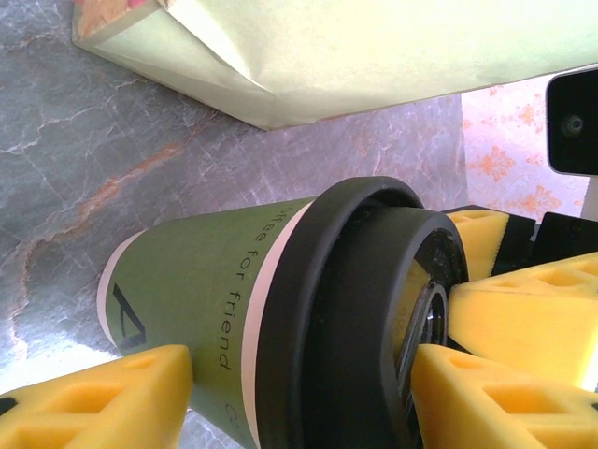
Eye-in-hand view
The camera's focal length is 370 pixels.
How far back from the lens is the point at (391, 334)? Tell me briefly.
Close to 3.0 inches.
Depth-wise, the point at (300, 335) or the point at (554, 176): which comes first? Answer in a sentence.
The point at (300, 335) is nearer.
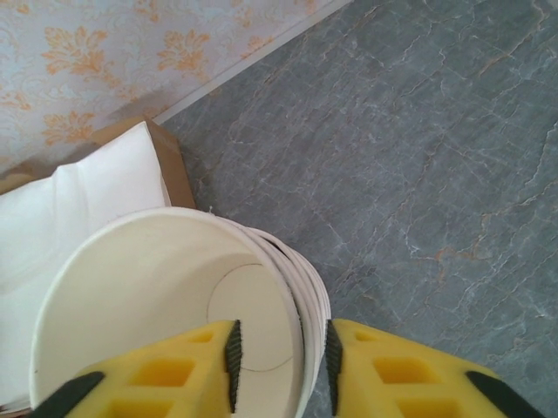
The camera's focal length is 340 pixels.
How far back from the lens is the point at (491, 135)? Tell me briefly.
Close to 11.5 inches.
Depth-wise, the point at (246, 220) or the point at (478, 377): which comes first? Answer in a sentence.
The point at (478, 377) is nearer.
